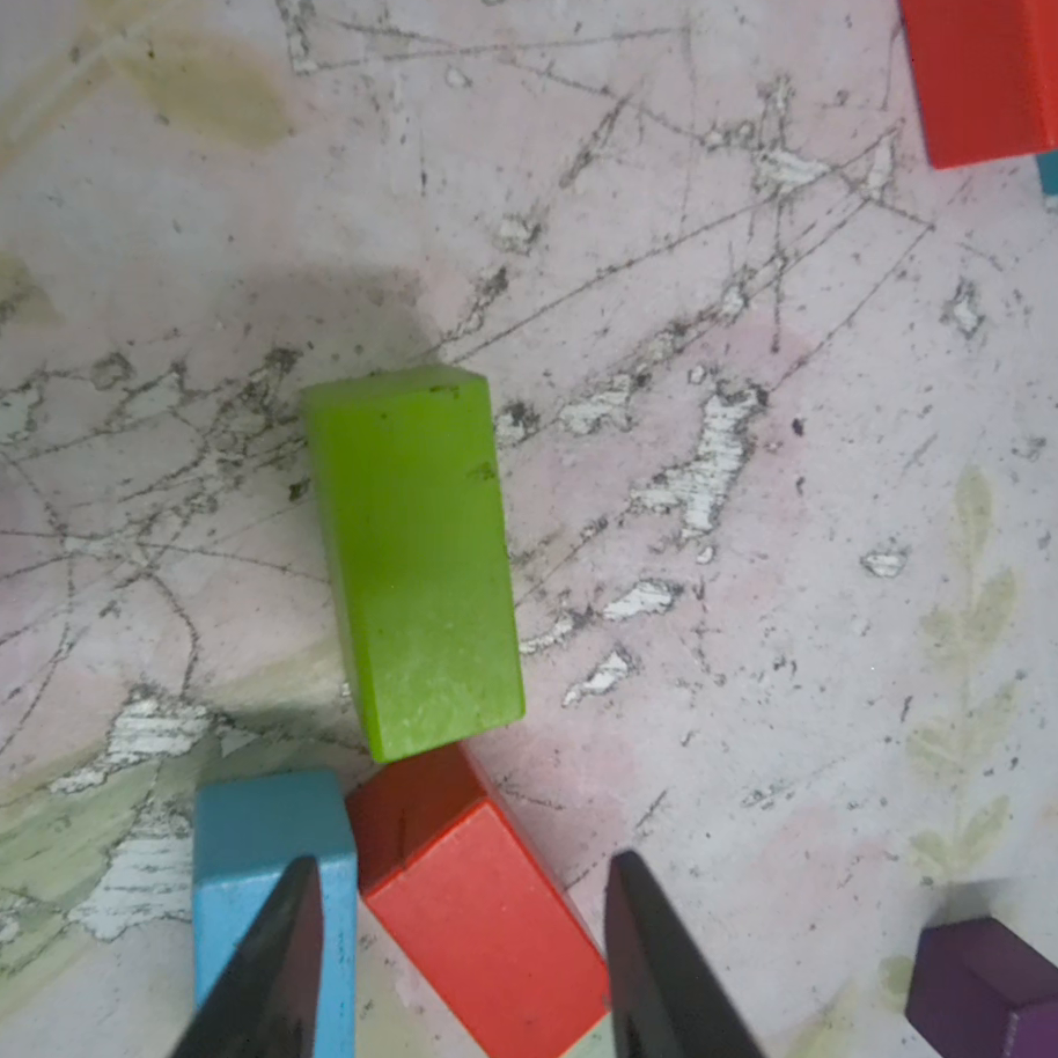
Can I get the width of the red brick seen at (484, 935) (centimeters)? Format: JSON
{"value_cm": 3.0}
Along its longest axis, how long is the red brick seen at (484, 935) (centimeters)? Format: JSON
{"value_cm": 6.6}
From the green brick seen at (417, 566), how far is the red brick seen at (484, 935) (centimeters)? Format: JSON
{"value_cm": 7.2}
